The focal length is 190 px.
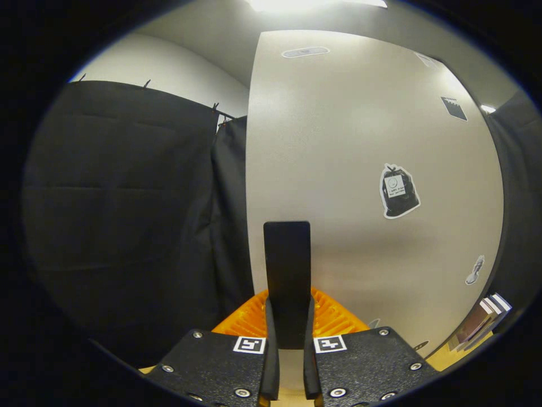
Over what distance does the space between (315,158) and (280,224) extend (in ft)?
0.293

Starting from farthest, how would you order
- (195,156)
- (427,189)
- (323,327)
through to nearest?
(195,156)
(427,189)
(323,327)

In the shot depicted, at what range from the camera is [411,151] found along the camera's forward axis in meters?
0.135

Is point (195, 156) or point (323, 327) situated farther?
point (195, 156)

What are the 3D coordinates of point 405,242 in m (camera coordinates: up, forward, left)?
(-0.043, 0.135, -0.129)

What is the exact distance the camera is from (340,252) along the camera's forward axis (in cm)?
15.9

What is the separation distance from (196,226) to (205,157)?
0.475 metres

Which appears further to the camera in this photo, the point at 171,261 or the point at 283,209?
the point at 171,261

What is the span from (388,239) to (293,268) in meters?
0.099

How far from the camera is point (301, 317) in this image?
0.363ft

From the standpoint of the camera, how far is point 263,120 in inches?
7.50

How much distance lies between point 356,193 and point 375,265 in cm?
8.4

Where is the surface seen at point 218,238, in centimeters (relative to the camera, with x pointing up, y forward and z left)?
(-21.5, 93.2, 28.7)

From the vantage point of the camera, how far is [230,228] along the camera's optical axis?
94.5 cm

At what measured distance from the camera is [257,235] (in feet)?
0.584

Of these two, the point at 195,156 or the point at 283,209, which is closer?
the point at 283,209

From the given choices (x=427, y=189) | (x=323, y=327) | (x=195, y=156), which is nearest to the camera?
(x=323, y=327)

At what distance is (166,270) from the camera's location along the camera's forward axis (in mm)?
833

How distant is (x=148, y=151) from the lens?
775mm

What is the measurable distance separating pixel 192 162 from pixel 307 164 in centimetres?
103.3

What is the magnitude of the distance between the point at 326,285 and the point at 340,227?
7.2 cm

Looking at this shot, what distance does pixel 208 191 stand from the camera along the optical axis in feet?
3.298

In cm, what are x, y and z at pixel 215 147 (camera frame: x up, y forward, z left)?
(39.6, 103.5, 35.3)
